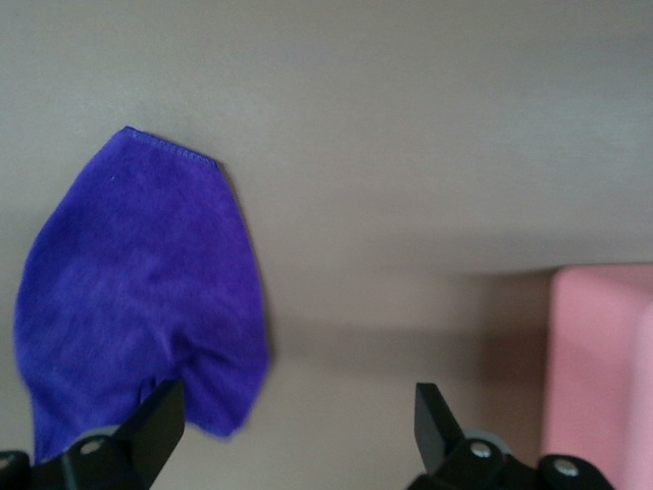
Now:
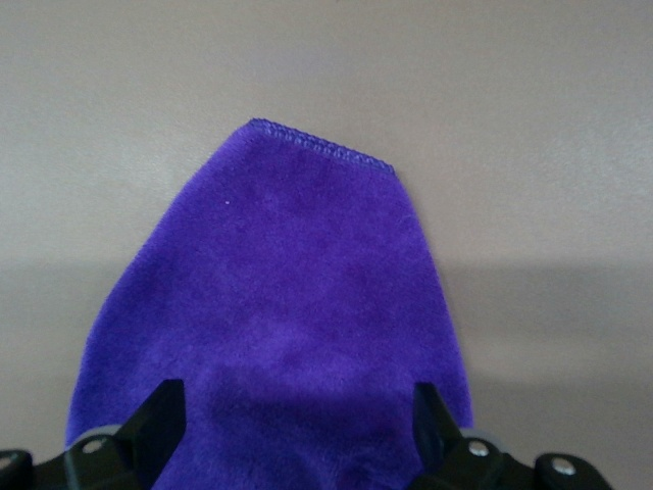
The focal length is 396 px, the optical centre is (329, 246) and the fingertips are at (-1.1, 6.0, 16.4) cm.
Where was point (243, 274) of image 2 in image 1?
[127, 223]
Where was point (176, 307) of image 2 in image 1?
[84, 242]
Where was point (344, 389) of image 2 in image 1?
[186, 295]
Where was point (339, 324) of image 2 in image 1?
[185, 256]
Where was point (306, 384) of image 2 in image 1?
[162, 291]
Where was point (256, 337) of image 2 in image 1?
[135, 262]
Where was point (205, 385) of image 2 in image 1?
[101, 289]
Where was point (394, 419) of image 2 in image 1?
[215, 314]
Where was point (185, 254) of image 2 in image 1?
[88, 209]
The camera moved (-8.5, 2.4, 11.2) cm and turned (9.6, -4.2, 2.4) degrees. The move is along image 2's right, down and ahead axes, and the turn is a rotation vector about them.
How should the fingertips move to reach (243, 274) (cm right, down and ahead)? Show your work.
Match in image 1: (127, 223)
Lens distortion: small
Corrected for the turn = (127, 223) rotated by (-9.6, 4.2, -2.4) degrees = (162, 297)
Shift in x = 162 - 243 = -81 px
Pixels from centre = 162 - 329 = -167 px
Depth = (focal length × move right - pixels from centre × move ahead) / shift = (396 × (-8.5) - (-167) × 11.2) / (-81) = (-3366 - (-1870.4)) / (-81) = -1495.6 / (-81) = 18.5 cm
Right of the camera = (x - centre x) × depth / focal length = (243 - 329) × 18.5 / 396 = -4.0 cm
Down from the camera = (y - centre y) × depth / focal length = (274 - 246) × 18.5 / 396 = 1.3 cm
Offset = (right, down, depth) - fingertips = (-4.0, 1.3, 18.5) - (-1.1, 6.0, 16.4) = (-2.9, -4.7, 2.1) cm
Between the fingers? no
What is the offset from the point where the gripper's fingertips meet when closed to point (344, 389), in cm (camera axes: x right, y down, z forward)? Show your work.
Match in image 1: (186, 295)
Lens distortion: small
Corrected for the turn = (186, 295) rotated by (-9.6, 4.2, -2.4) degrees = (217, 368)
Shift in x = 217 - 344 = -127 px
Pixels from centre = 217 - 329 = -112 px
Depth = (focal length × move right - pixels from centre × move ahead) / shift = (396 × (-8.5) - (-112) × 11.2) / (-127) = (-3366 - (-1254.4)) / (-127) = -2111.6 / (-127) = 16.6 cm
Right of the camera = (x - centre x) × depth / focal length = (344 - 329) × 16.6 / 396 = 0.6 cm
Down from the camera = (y - centre y) × depth / focal length = (389 - 246) × 16.6 / 396 = 6.0 cm
Offset = (right, down, depth) - fingertips = (0.6, 6.0, 16.6) - (-1.1, 6.0, 16.4) = (1.7, 0.0, 0.2) cm
Between the fingers? yes
